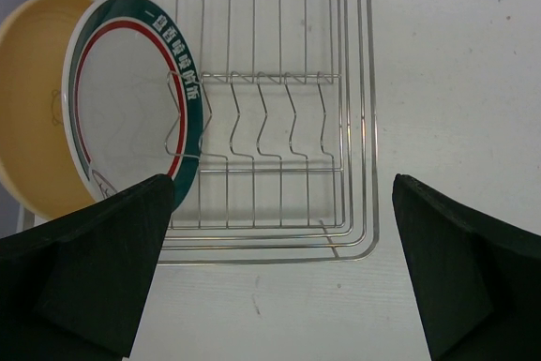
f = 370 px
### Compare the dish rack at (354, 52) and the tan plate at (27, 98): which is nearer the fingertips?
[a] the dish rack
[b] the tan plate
[b]

